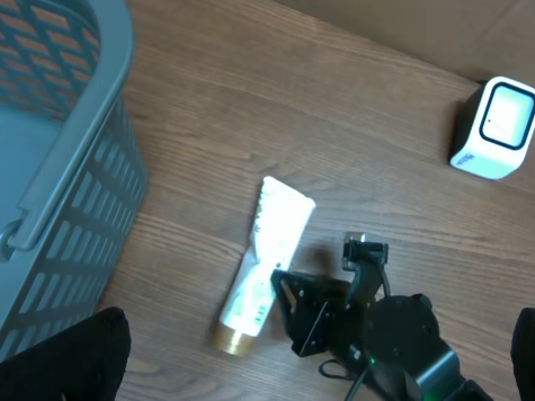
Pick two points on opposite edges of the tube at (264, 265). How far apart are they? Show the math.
Physical span ≈ 20.8 cm
Endpoints: (236, 354), (290, 188)
Span in pixels = √((290 − 236)² + (354 − 188)²) = 175 px
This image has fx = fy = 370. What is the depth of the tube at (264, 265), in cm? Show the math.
Distance from the camera = focal length × physical span ÷ span in pixels = 370 × 20.8 ÷ 175 = 44.0 cm
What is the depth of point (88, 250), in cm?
30.8
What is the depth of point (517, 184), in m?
0.57
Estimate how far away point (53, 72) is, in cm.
32.9
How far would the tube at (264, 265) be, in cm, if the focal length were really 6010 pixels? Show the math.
Distance from the camera = focal length × physical span ÷ span in pixels = 6010 × 20.8 ÷ 175 = 714.3 cm
